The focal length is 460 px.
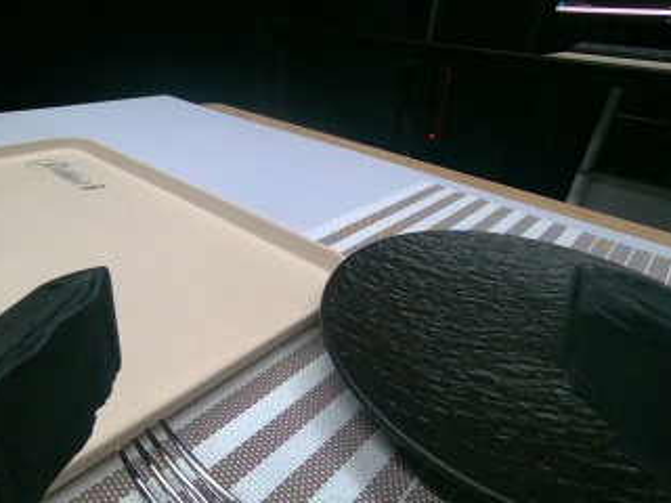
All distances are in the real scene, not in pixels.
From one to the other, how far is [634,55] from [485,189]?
3.543 ft

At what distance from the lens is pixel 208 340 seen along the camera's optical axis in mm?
220

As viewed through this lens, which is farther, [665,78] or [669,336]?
[665,78]

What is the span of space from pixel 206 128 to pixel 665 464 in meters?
0.58

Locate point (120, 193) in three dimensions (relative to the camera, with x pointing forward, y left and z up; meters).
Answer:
(0.358, 0.176, 0.047)

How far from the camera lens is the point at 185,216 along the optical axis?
0.33m

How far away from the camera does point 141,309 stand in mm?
234

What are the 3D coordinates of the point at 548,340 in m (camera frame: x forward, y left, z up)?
(0.241, -0.108, -0.045)

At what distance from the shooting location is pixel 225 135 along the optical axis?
1.818ft

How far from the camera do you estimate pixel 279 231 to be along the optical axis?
0.31 meters

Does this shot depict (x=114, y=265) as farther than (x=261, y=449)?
Yes

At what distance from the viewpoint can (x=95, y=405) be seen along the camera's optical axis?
0.249ft

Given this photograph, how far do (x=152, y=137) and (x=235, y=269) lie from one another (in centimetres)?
32.2

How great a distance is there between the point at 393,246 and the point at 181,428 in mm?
166

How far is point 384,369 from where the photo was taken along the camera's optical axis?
197 mm

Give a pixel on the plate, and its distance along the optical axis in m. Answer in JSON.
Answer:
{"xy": [460, 336], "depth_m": 0.236}

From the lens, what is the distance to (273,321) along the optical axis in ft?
0.78

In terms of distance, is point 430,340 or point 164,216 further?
point 164,216
